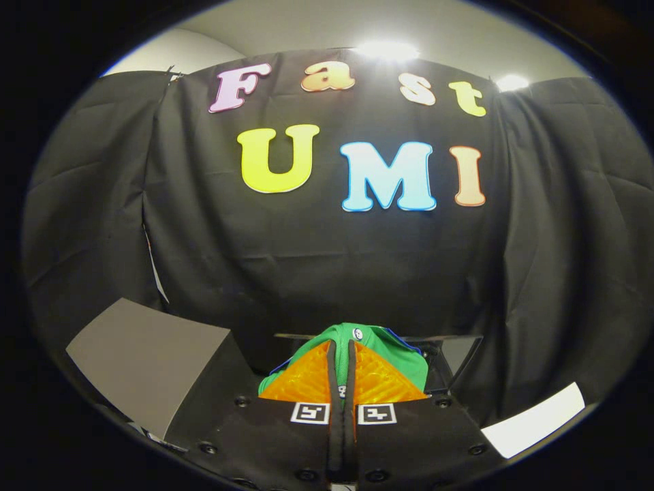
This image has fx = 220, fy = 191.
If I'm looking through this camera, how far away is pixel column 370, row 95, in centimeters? Approx. 70.9 cm.
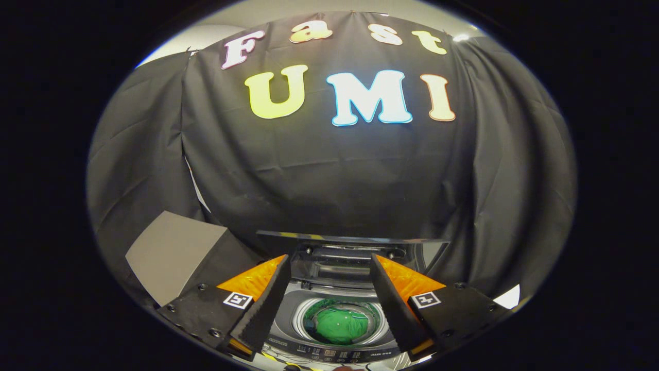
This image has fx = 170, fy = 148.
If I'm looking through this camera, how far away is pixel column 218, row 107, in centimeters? Approx. 62.7 cm.
